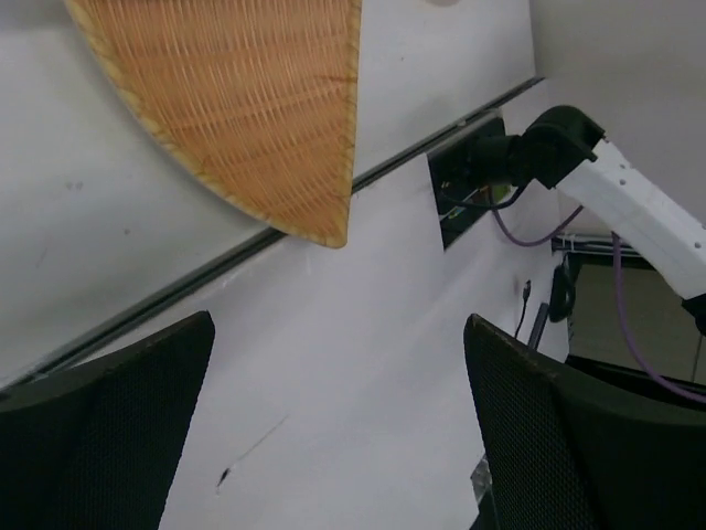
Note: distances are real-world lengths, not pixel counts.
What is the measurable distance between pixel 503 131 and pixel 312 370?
444mm

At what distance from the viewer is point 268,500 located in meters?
0.388

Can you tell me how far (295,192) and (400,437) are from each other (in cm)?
34.9

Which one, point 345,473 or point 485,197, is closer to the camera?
point 345,473

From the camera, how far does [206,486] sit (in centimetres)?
33.9

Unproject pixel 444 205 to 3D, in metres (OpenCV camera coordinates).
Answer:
(0.113, -0.078, 0.537)

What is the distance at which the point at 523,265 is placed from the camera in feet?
2.451

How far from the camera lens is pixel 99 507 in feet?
0.273

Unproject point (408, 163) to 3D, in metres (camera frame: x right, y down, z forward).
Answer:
(0.061, -0.115, 0.475)

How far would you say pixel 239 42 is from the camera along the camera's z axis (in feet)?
1.005

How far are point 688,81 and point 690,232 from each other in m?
0.317

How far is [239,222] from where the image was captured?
1.104 feet

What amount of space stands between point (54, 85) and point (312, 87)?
0.178m

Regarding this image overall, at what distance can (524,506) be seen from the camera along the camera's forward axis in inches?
3.64

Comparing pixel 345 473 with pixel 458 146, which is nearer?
pixel 345 473

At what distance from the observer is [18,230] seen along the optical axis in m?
0.235

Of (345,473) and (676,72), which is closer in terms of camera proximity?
(345,473)

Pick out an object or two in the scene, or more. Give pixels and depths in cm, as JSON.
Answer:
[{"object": "fan dish", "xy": [243, 99], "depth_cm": 31.3}]
